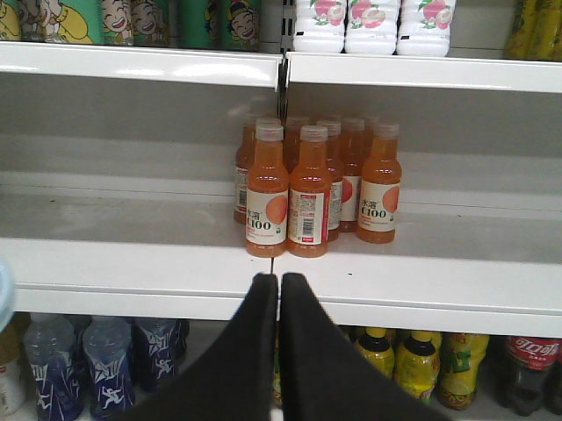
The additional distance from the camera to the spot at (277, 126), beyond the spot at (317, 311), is 21 in.
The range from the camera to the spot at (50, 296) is 22 in.
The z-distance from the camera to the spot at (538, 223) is 33 in.
